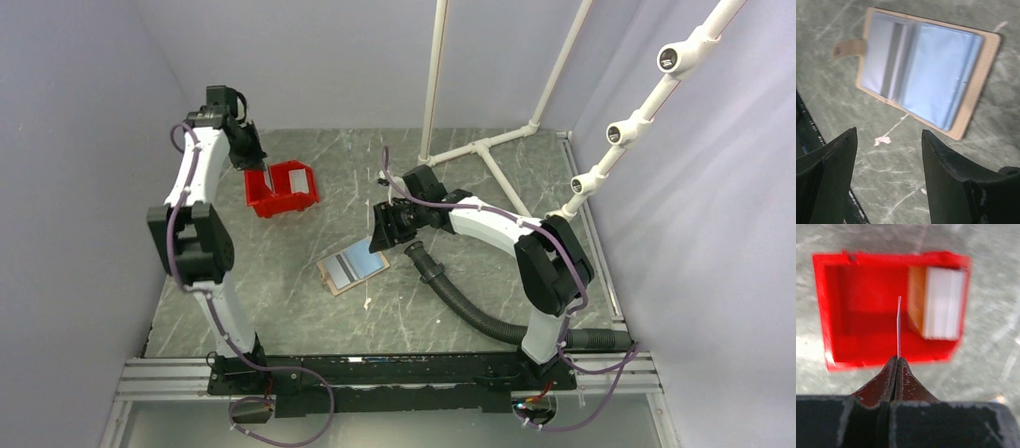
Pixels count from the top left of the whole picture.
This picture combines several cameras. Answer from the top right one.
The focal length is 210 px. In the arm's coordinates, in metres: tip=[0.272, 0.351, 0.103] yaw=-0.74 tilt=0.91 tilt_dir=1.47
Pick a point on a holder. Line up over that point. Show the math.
Holder: at (924, 72)
Where the gripper would land: (940, 114)
Offset right in the image: about -0.019 m
Offset up in the image: about 0.042 m
Image right, in the arm's axes = (cos(yaw), sin(yaw)) = (cos(-0.74), sin(-0.74)) = (0.738, -0.674)
Image up, in the arm's axes = (-sin(yaw), cos(yaw)) = (0.674, 0.738)
Move = offset right * image right + offset up * image up = -0.019 * (0.738, -0.674) + 0.042 * (0.674, 0.738) = (0.014, 0.044) m
Goal = tip + move = (0.272, 0.351) + (0.014, 0.044) = (0.286, 0.395) m
Length of the move = sqrt(0.014^2 + 0.044^2) = 0.046 m
Lined up to begin with (within 0.02 m)? 0.046 >= 0.02, so no
